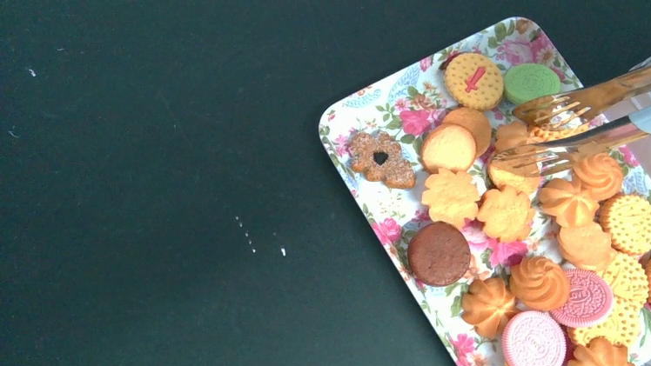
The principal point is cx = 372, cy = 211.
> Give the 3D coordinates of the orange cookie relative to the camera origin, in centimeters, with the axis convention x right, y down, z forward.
(11.0, -5.7, 28.8)
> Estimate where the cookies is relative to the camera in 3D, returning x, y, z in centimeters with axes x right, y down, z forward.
(11.6, 5.0, 26.1)
